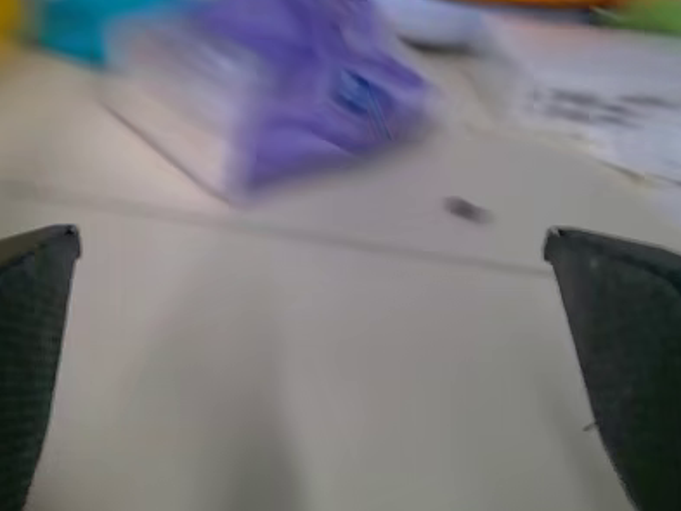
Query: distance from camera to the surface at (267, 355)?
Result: Approx. 19.2cm.
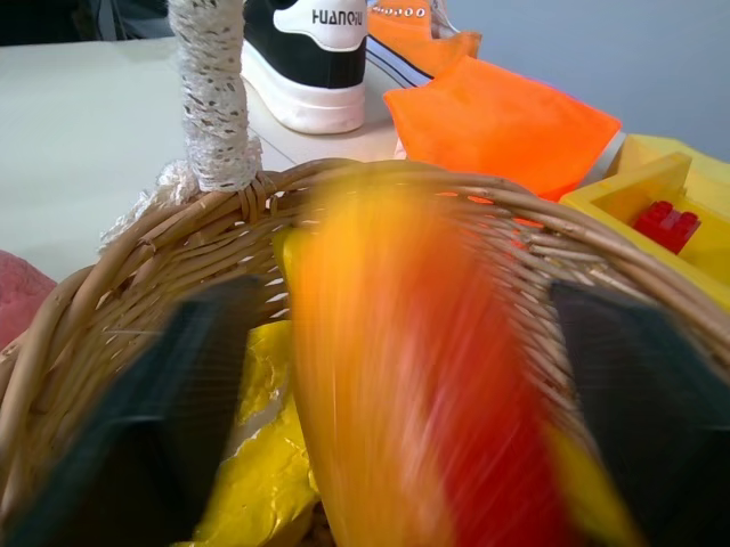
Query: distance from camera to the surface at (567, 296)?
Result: Approx. 8.9cm.
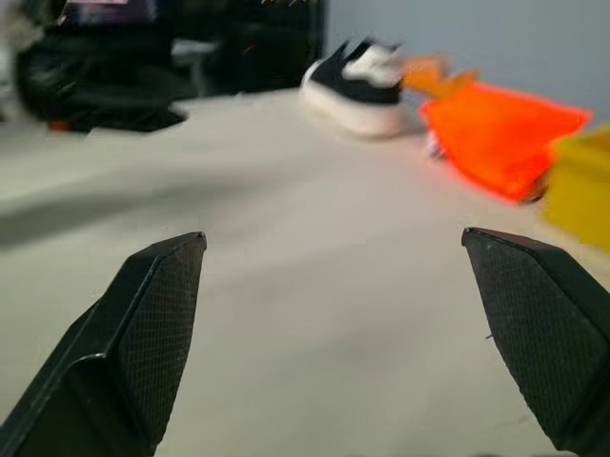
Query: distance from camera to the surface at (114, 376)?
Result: Approx. 5.8cm.
